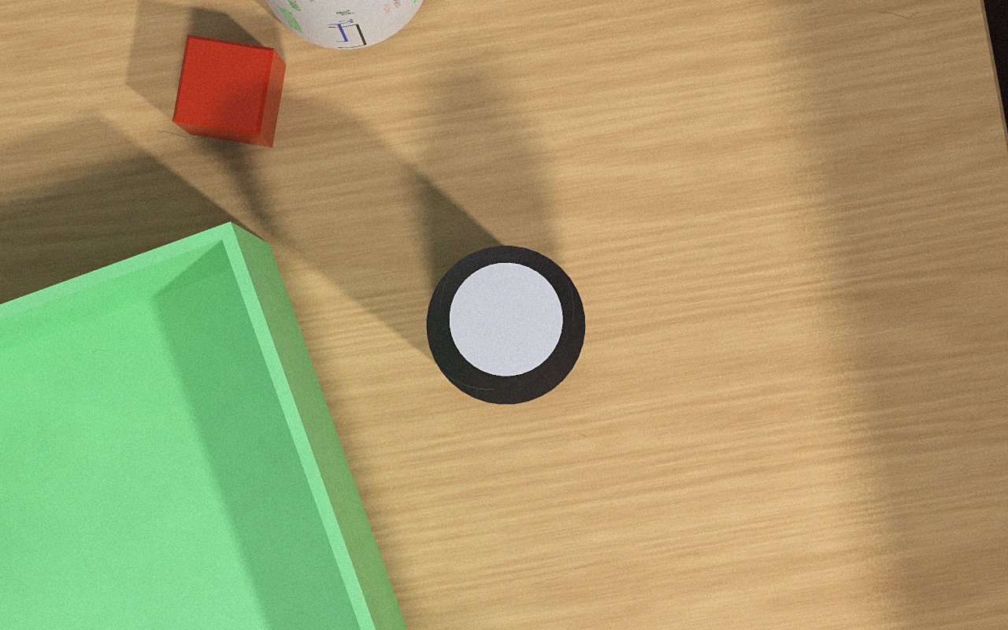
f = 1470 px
In the actual world, the block seen at (229, 90) is how far from the bottle seen at (505, 324)? Answer in a sentence.
As the crow flies, the block seen at (229, 90) to the bottle seen at (505, 324) is 0.162 m.
What is the distance between the camera and the spot at (780, 302)? Answer in a sentence.
In camera coordinates, the spot at (780, 302) has a depth of 0.524 m.
The spot at (837, 230) — depth? Answer in a sentence.
Seen from the camera, the spot at (837, 230) lies at a depth of 0.525 m.
Tell me the distance from the viewpoint to the spot at (132, 468). Answer in a sentence.
Seen from the camera, the spot at (132, 468) lies at a depth of 0.519 m.
Which is closest to the camera between the bottle seen at (505, 324) and the block seen at (229, 90)? Answer in a sentence.
Between the bottle seen at (505, 324) and the block seen at (229, 90), the one closer to the camera is the bottle.
what is distance between the spot at (837, 230) and the spot at (811, 246)
Answer in a sentence.
The Euclidean distance from the spot at (837, 230) to the spot at (811, 246) measures 0.011 m.
For the log: distance between the spot at (935, 120) and the spot at (497, 354)? Reply in plain English.
Straight-line distance, the spot at (935, 120) to the spot at (497, 354): 0.223 m.
Next: the spot at (811, 246) or the spot at (497, 354), which is closer to the camera? Answer in a sentence.
Of the spot at (811, 246) and the spot at (497, 354), nearest the camera position is the spot at (497, 354).
